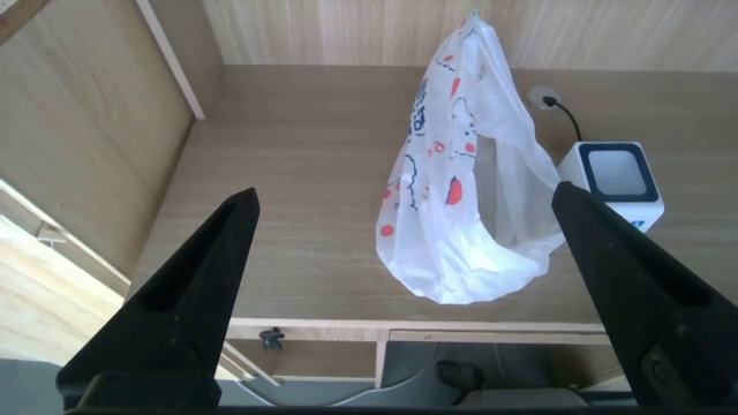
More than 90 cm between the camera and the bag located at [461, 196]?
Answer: No
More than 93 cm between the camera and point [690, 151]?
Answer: No
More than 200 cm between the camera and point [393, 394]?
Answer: No
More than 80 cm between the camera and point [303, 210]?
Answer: No
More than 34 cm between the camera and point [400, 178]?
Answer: Yes
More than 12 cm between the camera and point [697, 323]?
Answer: No
